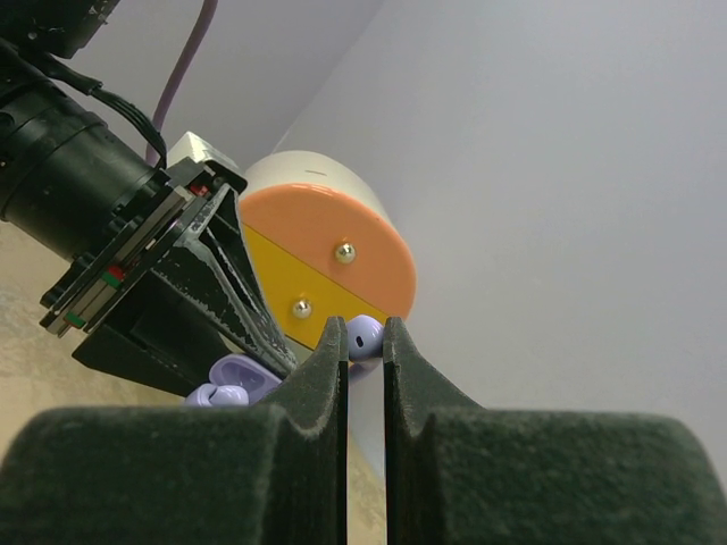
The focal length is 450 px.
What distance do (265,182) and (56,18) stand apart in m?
0.268

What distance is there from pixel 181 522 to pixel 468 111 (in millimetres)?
628

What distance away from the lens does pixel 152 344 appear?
0.592 feet

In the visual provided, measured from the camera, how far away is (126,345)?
0.583ft

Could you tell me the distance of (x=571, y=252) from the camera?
50.0cm

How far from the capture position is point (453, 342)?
56.1 centimetres

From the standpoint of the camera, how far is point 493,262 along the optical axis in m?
0.547

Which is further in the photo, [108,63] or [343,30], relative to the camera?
[343,30]

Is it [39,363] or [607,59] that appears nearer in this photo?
[39,363]

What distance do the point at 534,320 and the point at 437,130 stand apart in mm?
290

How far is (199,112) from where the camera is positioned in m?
0.654

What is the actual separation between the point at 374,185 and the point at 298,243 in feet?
0.864

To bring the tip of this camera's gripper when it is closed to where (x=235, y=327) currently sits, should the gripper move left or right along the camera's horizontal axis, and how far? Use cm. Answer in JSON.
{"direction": "left", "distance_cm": 5.4}

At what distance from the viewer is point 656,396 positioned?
0.440m

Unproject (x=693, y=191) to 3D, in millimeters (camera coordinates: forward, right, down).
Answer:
(444, 325, -88)

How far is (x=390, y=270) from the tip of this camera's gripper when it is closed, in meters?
0.312

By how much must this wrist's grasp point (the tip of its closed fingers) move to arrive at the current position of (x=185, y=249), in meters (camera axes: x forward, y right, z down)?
(0.017, -0.068, -0.027)

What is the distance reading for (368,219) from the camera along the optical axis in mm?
433

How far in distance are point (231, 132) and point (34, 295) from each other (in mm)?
394

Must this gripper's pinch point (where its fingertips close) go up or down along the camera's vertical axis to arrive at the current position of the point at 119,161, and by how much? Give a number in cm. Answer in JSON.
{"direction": "up", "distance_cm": 6.5}

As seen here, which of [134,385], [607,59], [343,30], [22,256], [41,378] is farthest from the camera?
[343,30]

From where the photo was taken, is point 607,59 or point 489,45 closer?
point 607,59

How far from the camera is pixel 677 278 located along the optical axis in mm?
444

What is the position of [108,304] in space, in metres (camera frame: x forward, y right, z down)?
(0.171, -0.102, 0.010)

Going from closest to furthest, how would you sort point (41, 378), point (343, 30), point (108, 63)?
point (41, 378)
point (108, 63)
point (343, 30)

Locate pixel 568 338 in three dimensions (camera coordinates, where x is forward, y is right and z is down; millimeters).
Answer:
(490, 218, 67)

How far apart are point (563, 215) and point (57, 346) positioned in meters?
0.532
